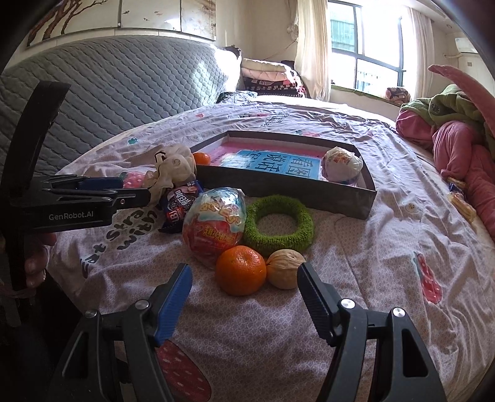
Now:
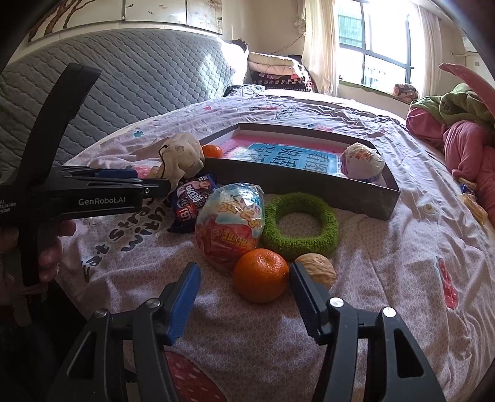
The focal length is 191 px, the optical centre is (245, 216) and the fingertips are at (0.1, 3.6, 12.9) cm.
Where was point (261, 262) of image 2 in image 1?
[240, 259]
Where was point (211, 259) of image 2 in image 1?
[196, 254]
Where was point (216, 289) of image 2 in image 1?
[199, 281]
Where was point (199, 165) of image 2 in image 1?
[188, 172]
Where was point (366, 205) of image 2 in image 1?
[344, 205]
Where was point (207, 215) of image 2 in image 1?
[192, 216]
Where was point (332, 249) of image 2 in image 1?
[306, 245]
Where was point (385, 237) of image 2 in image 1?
[361, 235]
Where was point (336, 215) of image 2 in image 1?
[312, 215]
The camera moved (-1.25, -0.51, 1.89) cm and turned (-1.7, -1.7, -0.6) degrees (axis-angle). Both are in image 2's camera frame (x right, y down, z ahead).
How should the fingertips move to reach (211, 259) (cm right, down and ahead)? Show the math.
Same point in image 1: (196, 254)
Lens distortion: small
With the camera's turn undone = (196, 254) rotated by (1.7, 1.7, 0.6) degrees = (202, 247)
Parallax in y = 247 - 259 = -12 px
Pixels from centre = 247 - 216 = 31 px
Depth = (focal length × move down - pixels from centre × move ahead) / parallax = (191 × (-0.51) - 31 × 1.89) / (-12) = (-97.41 - 58.59) / (-12) = -156 / (-12) = 13.0 cm
Right of the camera = (x - centre x) × depth / focal length = (211 - 245) × 13.0 / 191 = -2.3 cm
Down from the camera = (y - centre y) × depth / focal length = (259 - 216) × 13.0 / 191 = 2.9 cm
Offset = (right, down, depth) - fingertips = (-2.3, 2.9, 13.0) - (0.1, 3.6, 12.9) = (-2.4, -0.7, 0.1) cm
If I closed now, would that point be between the fingertips? maybe
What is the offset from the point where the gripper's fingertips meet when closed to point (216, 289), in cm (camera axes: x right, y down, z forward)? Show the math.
Same point in image 1: (199, 281)
Lens distortion: small
With the camera's turn undone = (199, 281) rotated by (1.7, 1.7, 0.6) degrees = (205, 274)
Parallax in y = 274 - 289 = -15 px
Pixels from centre = 274 - 216 = 58 px
Depth = (focal length × move down - pixels from centre × move ahead) / parallax = (191 × (-0.51) - 58 × 1.89) / (-15) = (-97.41 - 109.62) / (-15) = -207.03 / (-15) = 13.8 cm
Right of the camera ≈ -2.3 cm
Down from the camera ≈ 5.6 cm
Offset = (right, down, depth) - fingertips = (-2.3, 5.6, 13.8) - (0.1, 3.6, 12.9) = (-2.4, 2.0, 0.9) cm
If I closed now, would that point be between the fingertips? no
